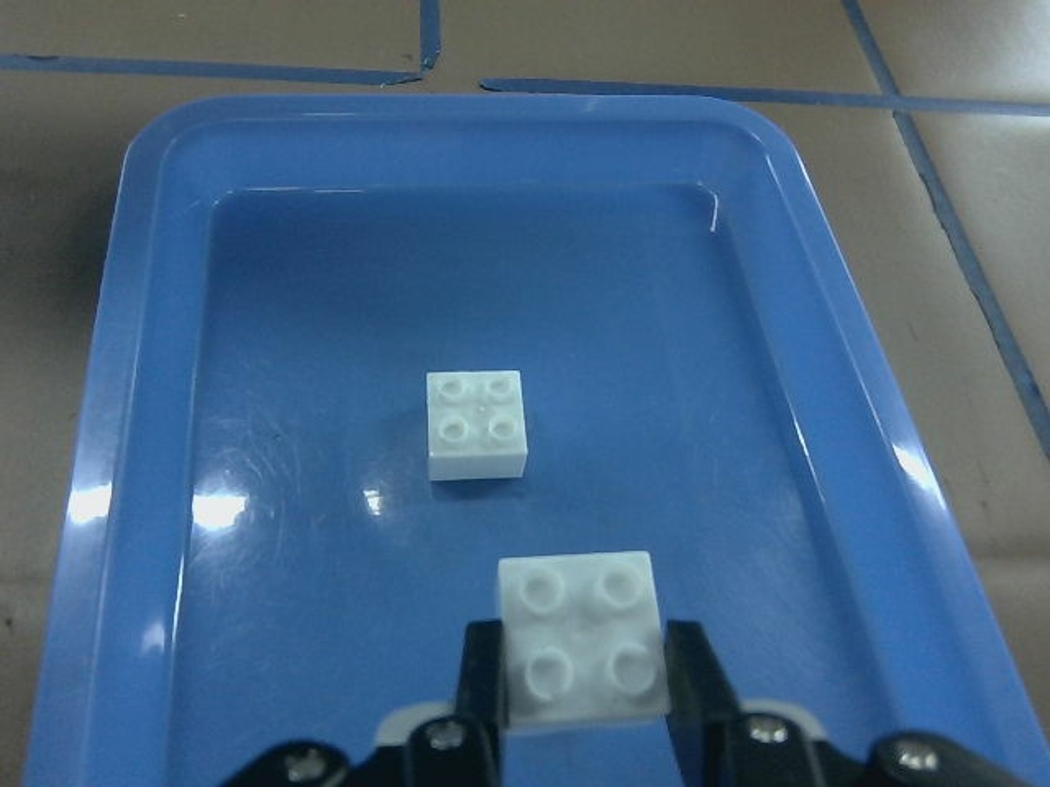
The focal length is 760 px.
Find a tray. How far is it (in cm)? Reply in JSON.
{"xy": [271, 581], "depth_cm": 23.7}
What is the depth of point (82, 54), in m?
0.348
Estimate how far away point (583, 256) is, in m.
0.318
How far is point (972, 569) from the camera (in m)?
0.229
